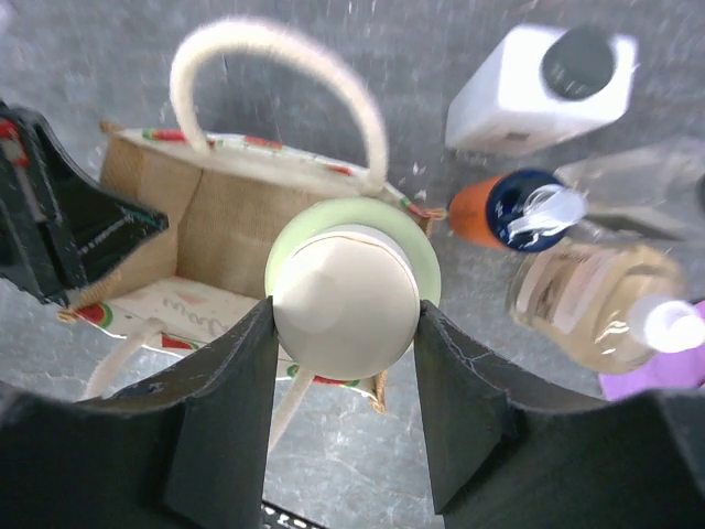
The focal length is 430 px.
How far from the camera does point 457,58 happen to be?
0.394m

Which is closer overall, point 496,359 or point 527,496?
point 527,496

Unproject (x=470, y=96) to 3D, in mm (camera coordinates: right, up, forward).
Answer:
(87, 125, 315)

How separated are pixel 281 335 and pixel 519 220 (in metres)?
0.173

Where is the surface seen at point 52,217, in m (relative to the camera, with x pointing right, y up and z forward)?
(-0.151, 0.024, 0.214)

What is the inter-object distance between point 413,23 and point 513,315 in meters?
0.288

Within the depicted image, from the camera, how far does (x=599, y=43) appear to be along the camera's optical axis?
22.3 cm

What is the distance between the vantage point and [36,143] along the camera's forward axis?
0.649ft

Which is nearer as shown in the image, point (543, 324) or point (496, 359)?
point (496, 359)

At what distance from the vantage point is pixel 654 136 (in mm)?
399

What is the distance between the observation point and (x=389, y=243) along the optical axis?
0.460 feet

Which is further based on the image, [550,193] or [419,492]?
[419,492]

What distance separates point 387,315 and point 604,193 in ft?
0.806

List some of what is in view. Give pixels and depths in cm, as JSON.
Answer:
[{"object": "loop handle", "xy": [220, 44], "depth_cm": 16.7}]

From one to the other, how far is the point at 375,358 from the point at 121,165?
0.221 m

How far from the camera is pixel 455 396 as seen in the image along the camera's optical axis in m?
0.089

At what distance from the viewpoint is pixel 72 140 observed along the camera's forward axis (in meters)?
0.407

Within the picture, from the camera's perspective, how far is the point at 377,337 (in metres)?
0.137
